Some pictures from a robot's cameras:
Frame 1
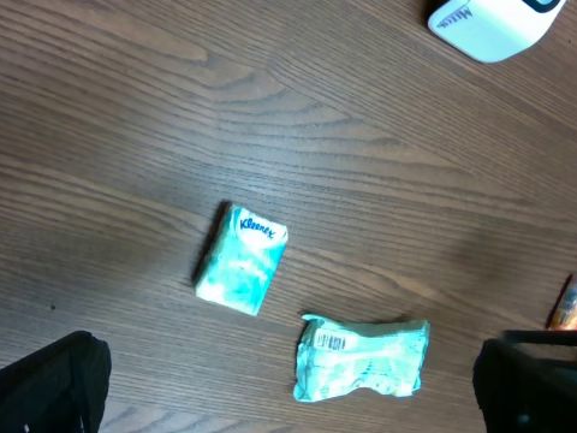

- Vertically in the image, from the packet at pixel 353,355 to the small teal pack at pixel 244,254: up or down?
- up
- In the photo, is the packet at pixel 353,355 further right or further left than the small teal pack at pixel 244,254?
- right
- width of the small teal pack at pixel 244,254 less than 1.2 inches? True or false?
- false
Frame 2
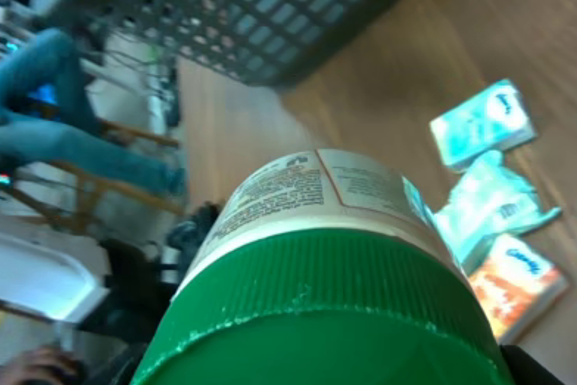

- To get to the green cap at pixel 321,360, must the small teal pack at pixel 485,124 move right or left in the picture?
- left
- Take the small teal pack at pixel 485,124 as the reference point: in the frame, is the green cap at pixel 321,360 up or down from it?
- down
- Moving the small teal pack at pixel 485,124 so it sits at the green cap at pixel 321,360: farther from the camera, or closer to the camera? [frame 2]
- closer
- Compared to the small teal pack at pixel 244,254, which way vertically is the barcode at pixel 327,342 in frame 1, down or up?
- down
